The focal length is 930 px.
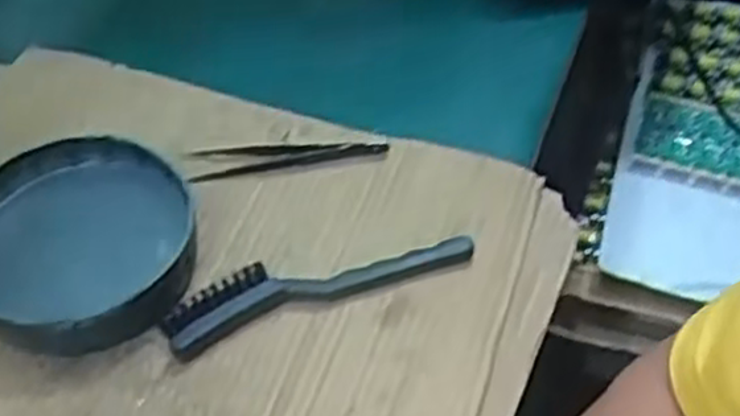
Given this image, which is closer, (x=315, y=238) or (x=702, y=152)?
(x=315, y=238)

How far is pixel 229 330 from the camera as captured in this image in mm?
495

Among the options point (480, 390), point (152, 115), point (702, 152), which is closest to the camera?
point (480, 390)

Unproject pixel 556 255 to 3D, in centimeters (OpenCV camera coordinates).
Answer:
(10.6, 2.7, 53.3)

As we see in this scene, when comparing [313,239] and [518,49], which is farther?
[518,49]

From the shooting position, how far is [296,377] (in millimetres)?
480

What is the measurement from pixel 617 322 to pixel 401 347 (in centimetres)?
37.3

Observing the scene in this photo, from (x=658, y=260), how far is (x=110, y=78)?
48.9 cm

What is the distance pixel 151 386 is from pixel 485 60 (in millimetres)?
307

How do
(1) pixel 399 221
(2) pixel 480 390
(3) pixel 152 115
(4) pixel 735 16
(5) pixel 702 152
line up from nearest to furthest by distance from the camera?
(2) pixel 480 390 < (1) pixel 399 221 < (3) pixel 152 115 < (5) pixel 702 152 < (4) pixel 735 16

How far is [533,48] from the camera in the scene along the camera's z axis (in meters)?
0.632

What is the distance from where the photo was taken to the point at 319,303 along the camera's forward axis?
0.503 meters

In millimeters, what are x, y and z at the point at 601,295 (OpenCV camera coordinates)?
(199, 75, 805)

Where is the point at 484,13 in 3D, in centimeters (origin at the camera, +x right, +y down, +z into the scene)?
(8.2, -13.9, 67.0)

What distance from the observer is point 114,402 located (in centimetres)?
47.6

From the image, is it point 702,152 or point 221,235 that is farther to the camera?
point 702,152

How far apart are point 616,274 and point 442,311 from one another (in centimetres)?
36.7

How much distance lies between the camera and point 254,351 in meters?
0.492

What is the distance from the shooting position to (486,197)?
0.541m

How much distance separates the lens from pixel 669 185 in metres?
0.867

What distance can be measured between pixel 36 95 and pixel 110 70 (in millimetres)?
55

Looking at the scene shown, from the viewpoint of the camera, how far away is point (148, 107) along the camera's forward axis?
23.96 inches

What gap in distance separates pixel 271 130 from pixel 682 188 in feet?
1.463
